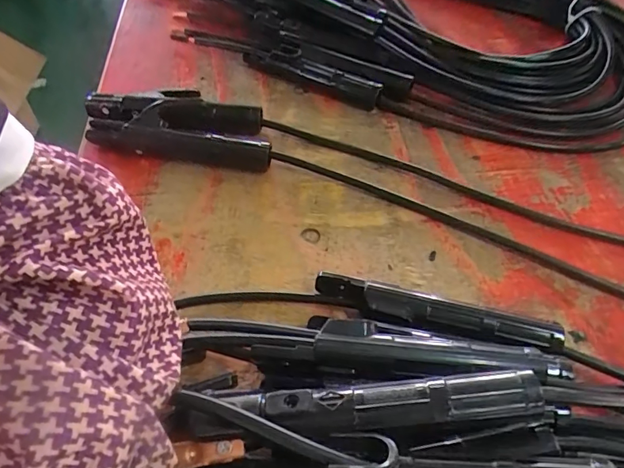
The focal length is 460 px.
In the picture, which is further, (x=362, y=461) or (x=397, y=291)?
(x=397, y=291)

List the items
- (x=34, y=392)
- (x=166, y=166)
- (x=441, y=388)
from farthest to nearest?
(x=166, y=166)
(x=441, y=388)
(x=34, y=392)

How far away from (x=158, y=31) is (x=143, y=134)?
289mm

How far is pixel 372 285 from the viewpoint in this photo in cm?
37.4

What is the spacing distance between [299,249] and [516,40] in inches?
22.94

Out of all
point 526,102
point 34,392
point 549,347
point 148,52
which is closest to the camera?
point 34,392

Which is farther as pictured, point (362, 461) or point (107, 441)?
point (362, 461)

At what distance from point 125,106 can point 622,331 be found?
54.6 centimetres

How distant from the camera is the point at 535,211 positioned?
46.3 cm

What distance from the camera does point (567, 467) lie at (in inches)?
9.27

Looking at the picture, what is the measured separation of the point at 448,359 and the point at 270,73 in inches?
18.21

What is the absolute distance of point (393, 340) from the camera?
306mm

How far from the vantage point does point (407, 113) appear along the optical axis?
0.58 metres

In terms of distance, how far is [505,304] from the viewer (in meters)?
0.40

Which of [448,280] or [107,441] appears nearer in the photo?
[107,441]

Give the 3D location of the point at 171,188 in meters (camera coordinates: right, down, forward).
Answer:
(-0.147, -0.048, 0.479)

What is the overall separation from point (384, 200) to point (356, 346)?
0.667 feet

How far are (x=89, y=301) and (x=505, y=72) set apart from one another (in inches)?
23.29

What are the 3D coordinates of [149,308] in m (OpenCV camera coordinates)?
(-0.086, 0.039, 0.242)

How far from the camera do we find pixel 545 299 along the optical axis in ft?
1.31

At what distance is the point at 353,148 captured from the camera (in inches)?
19.99

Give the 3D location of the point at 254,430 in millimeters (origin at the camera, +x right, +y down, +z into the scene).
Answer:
(-30, 103, 242)

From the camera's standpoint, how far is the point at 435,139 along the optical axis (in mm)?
532
